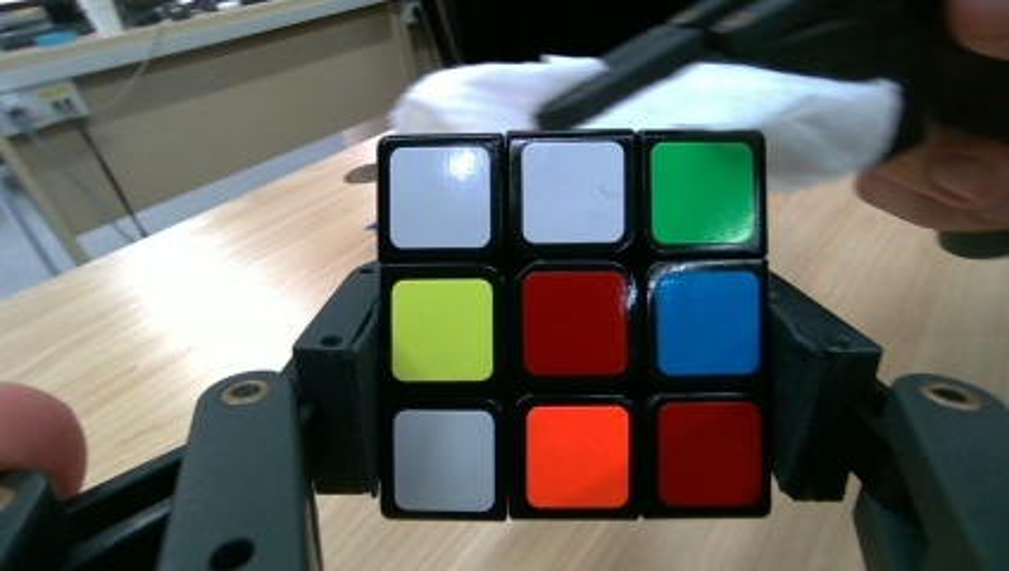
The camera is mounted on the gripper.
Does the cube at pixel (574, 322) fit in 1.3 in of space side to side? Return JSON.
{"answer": false}
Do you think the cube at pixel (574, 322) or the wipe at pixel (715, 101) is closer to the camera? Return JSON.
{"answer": "cube"}
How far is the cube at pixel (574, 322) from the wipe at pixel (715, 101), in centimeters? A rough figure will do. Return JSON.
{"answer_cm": 7}
